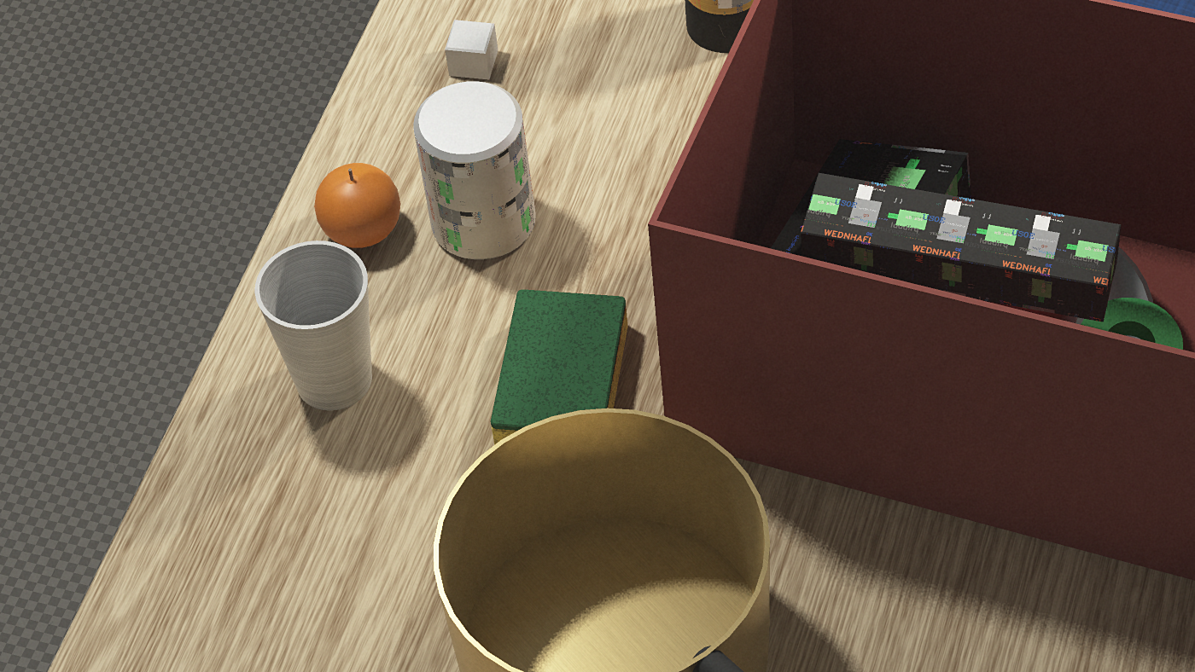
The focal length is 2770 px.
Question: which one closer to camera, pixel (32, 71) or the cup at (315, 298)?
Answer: the cup at (315, 298)

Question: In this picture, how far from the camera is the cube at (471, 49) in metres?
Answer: 2.02 m

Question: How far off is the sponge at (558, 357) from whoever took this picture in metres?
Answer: 1.84 m

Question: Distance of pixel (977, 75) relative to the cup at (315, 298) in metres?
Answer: 0.46 m

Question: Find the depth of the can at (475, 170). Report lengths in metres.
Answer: 1.86 m

